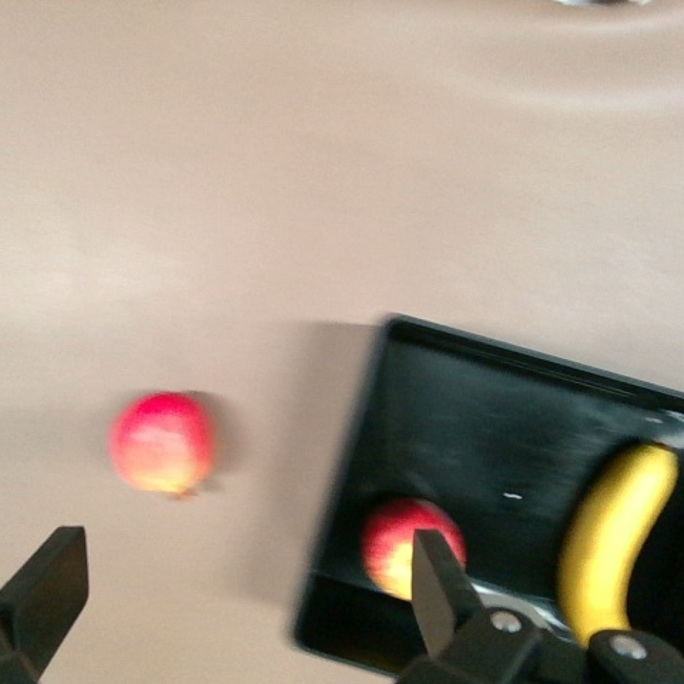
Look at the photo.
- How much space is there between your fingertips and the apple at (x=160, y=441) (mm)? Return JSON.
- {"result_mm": 256}
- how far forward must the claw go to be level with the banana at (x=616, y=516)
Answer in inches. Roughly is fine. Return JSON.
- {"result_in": 10}
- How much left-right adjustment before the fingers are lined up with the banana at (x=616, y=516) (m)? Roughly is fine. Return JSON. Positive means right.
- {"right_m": 0.27}
